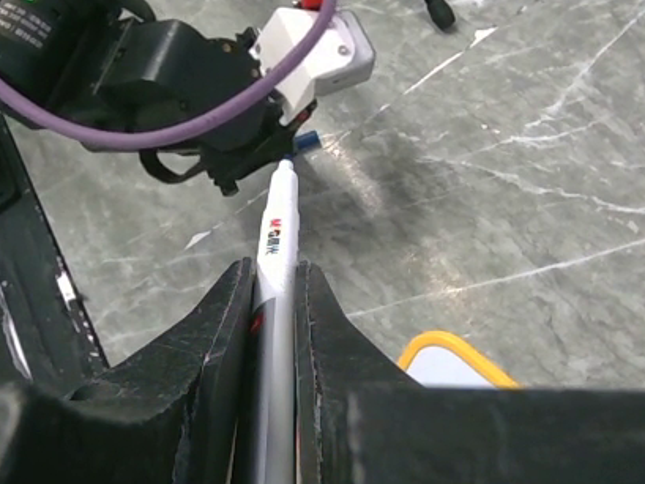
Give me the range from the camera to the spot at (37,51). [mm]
292 mm.
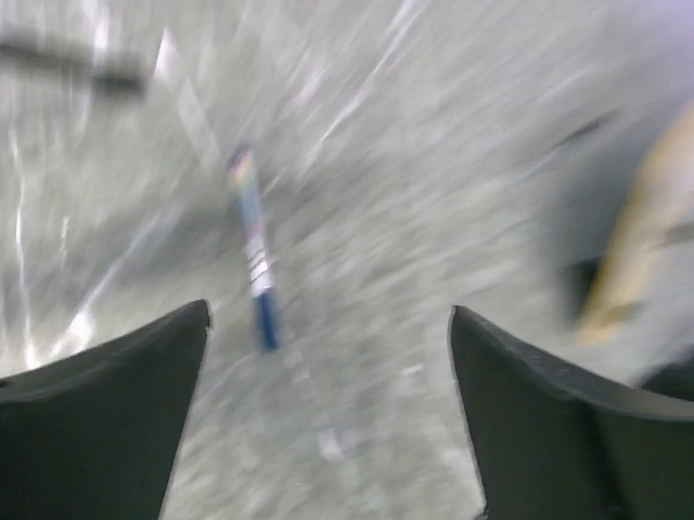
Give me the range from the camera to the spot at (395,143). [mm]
372 mm.
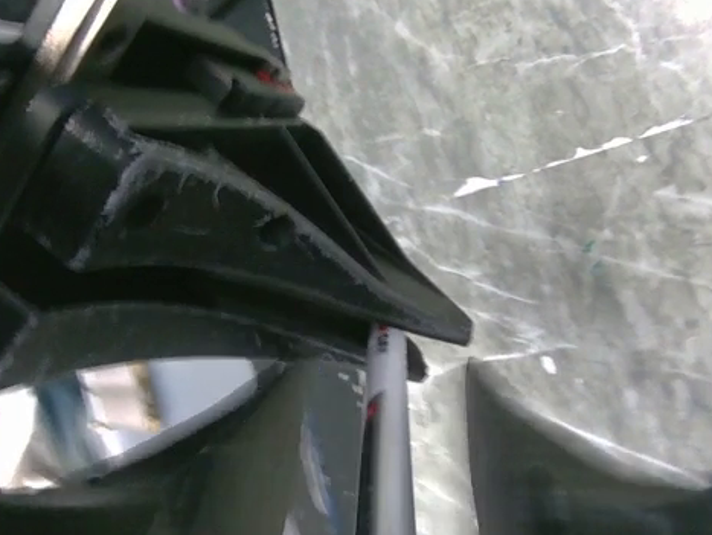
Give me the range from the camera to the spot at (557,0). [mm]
230 mm.
